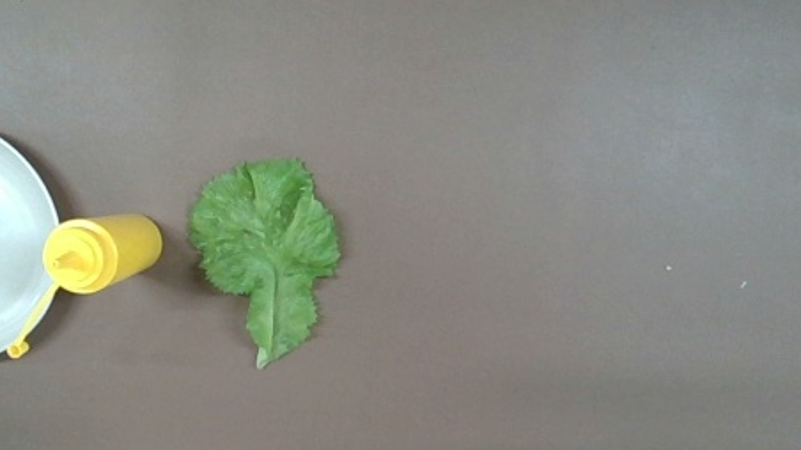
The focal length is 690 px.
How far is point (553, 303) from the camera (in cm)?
57.2
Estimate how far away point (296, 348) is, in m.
0.586
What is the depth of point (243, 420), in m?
0.600
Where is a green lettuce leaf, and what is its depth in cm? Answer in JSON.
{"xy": [263, 234], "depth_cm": 55.2}
